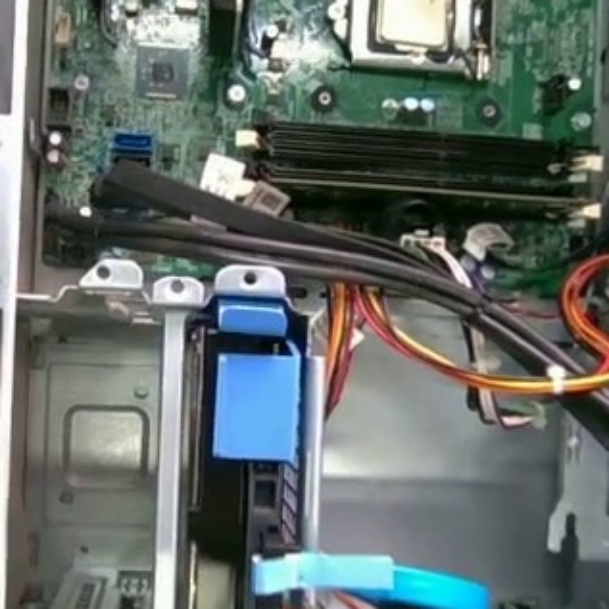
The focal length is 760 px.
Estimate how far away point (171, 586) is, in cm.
19.3
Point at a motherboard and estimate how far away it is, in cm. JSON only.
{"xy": [377, 50], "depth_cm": 33.0}
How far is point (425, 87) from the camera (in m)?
0.336
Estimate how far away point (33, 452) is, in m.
0.335
